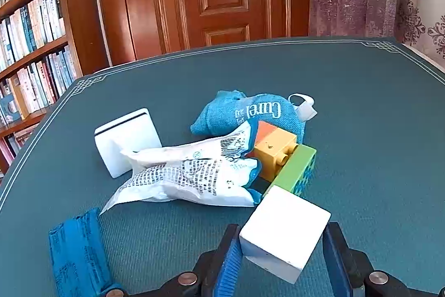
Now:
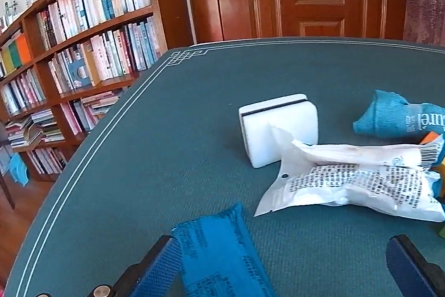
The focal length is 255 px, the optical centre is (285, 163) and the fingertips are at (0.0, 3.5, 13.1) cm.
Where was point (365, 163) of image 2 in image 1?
[172, 160]
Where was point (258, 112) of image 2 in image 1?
[106, 130]
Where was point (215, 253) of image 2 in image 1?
[69, 246]
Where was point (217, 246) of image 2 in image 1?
[71, 241]
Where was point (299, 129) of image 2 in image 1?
[134, 139]
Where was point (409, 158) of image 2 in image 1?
[210, 150]
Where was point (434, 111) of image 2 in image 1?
[264, 100]
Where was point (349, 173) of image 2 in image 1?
[160, 171]
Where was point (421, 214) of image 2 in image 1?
[223, 201]
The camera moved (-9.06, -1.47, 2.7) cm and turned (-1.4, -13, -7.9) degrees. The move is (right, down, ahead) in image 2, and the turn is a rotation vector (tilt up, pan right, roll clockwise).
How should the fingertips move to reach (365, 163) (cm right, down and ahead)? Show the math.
Match in image 1: (172, 160)
Lens distortion: too large to triangulate
Depth ≈ 15.6 cm
Right of the camera ≈ 5.1 cm
Down from the camera ≈ 0.0 cm
Offset = (right, down, depth) − fingertips = (5.1, 0.0, 15.6) − (0.0, 3.5, 13.1) = (5.1, -3.5, 2.5) cm
Is that point where the fingertips would close? no
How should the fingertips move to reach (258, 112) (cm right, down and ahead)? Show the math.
Match in image 1: (106, 130)
Lens distortion: too large to triangulate
Depth ≈ 19.3 cm
Right of the camera = (x − centre x) × depth / focal length = (258 − 285) × 19.3 / 255 = -2.0 cm
Down from the camera = (y − centre y) × depth / focal length = (112 − 163) × 19.3 / 255 = -3.9 cm
Offset = (right, down, depth) − fingertips = (-2.0, -3.9, 19.3) − (0.0, 3.5, 13.1) = (-2.0, -7.4, 6.2) cm
Is that point where the fingertips would close? no
